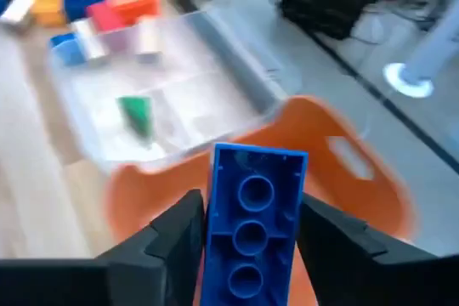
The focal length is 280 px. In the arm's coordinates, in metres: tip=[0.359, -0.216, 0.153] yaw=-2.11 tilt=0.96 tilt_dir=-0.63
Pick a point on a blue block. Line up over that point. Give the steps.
Blue block: pixel (258, 173)
Spot straight below the gripper: (249, 201)
Offset right in the image ≈ -0.001 m
Offset up in the image ≈ 0.002 m
Image right, in the arm's axes = (cos(yaw), sin(yaw)) = (cos(-2.11), sin(-2.11)) = (-0.513, -0.858)
Image up, in the arm's axes = (-sin(yaw), cos(yaw)) = (0.858, -0.513)
Move = offset right × image right + offset up × image up = -0.001 × (-0.513, -0.858) + 0.002 × (0.858, -0.513) = (0.002, 0.000) m
Goal = tip + move = (0.359, -0.216) + (0.002, 0.000) = (0.361, -0.216) m
Length of the move = √(0.002² + 0.000²) = 0.002 m
Lined up to begin with (within 0.02 m)? 0.002 < 0.02, so yes
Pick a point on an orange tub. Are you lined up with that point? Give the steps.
Orange tub: pixel (144, 192)
Spot straight below the gripper: (249, 201)
Offset right in the image ≈ -0.061 m
Offset up in the image ≈ 0.055 m
Image right, in the arm's axes = (cos(yaw), sin(yaw)) = (cos(-2.11), sin(-2.11)) = (-0.513, -0.858)
Image up, in the arm's axes = (-sin(yaw), cos(yaw)) = (0.858, -0.513)
Move = offset right × image right + offset up × image up = -0.061 × (-0.513, -0.858) + 0.055 × (0.858, -0.513) = (0.078, 0.024) m
Goal = tip + move = (0.359, -0.216) + (0.078, 0.024) = (0.437, -0.192) m
Length of the move = √(0.078² + 0.024²) = 0.082 m
Lined up (within 0.02 m)? 0.082 ≥ 0.02, so no
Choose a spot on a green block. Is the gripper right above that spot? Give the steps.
Green block: pixel (133, 104)
Spot straight below the gripper: (249, 201)
Offset right in the image ≈ -0.086 m
Offset up in the image ≈ 0.150 m
Image right, in the arm's axes = (cos(yaw), sin(yaw)) = (cos(-2.11), sin(-2.11)) = (-0.513, -0.858)
Image up, in the arm's axes = (-sin(yaw), cos(yaw)) = (0.858, -0.513)
Move = offset right × image right + offset up × image up = -0.086 × (-0.513, -0.858) + 0.150 × (0.858, -0.513) = (0.173, -0.003) m
Goal = tip + move = (0.359, -0.216) + (0.173, -0.003) = (0.532, -0.219) m
Length of the move = √(0.173² + (-0.003)²) = 0.173 m
Lined up (within 0.02 m)? 0.173 ≥ 0.02, so no
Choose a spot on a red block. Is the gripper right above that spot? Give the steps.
Red block: pixel (105, 18)
Spot straight below the gripper: (249, 201)
Offset right in the image ≈ -0.146 m
Offset up in the image ≈ 0.289 m
Image right, in the arm's axes = (cos(yaw), sin(yaw)) = (cos(-2.11), sin(-2.11)) = (-0.513, -0.858)
Image up, in the arm's axes = (-sin(yaw), cos(yaw)) = (0.858, -0.513)
Move = offset right × image right + offset up × image up = -0.146 × (-0.513, -0.858) + 0.289 × (0.858, -0.513) = (0.323, -0.023) m
Goal = tip + move = (0.359, -0.216) + (0.323, -0.023) = (0.682, -0.239) m
Length of the move = √(0.323² + (-0.023)²) = 0.324 m
Lined up (within 0.02 m)? 0.324 ≥ 0.02, so no
